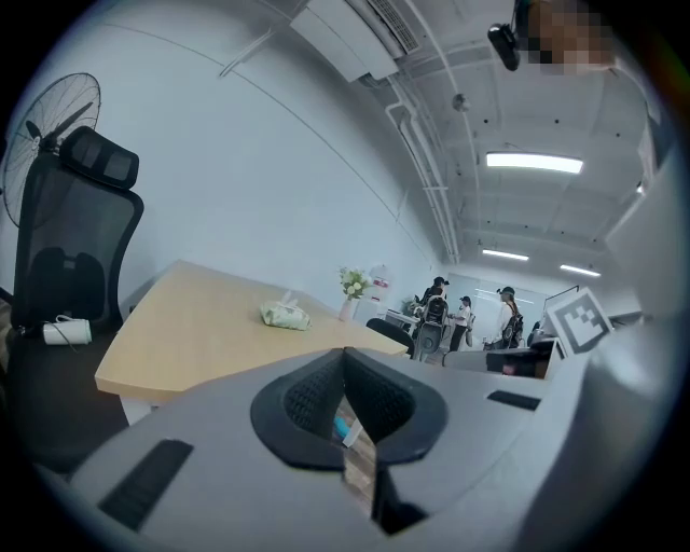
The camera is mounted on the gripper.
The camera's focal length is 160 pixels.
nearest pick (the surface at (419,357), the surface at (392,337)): The surface at (392,337)
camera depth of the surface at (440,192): 6.9 ft
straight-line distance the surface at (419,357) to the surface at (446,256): 12.7 ft
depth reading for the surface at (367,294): 6.6 ft
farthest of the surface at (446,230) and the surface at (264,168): The surface at (446,230)
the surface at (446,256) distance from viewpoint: 15.4 ft
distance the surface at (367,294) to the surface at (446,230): 7.9 ft
